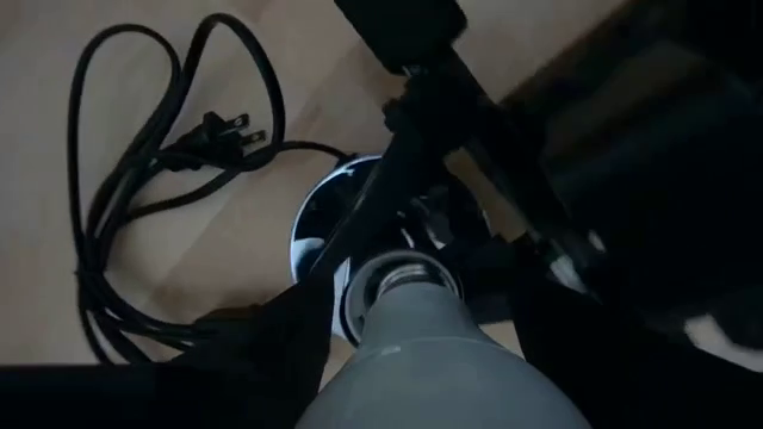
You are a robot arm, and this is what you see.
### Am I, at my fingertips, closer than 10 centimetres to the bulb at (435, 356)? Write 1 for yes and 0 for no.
1

